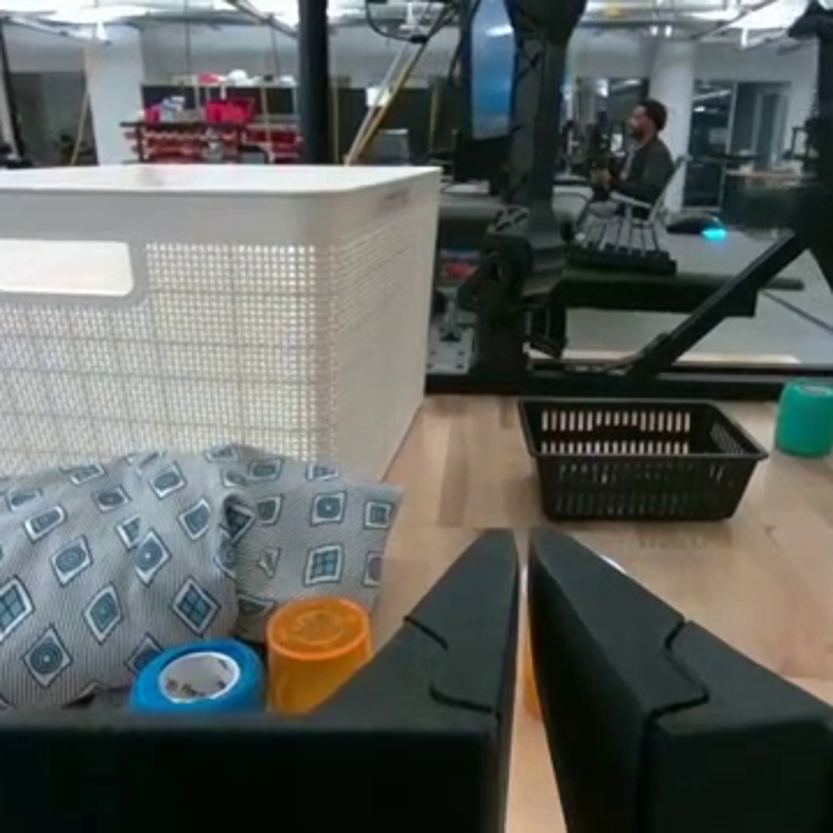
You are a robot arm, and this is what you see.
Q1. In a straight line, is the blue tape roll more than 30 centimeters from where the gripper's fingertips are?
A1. no

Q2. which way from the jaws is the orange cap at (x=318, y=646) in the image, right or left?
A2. left

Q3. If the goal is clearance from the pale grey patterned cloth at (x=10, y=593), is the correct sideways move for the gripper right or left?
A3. right

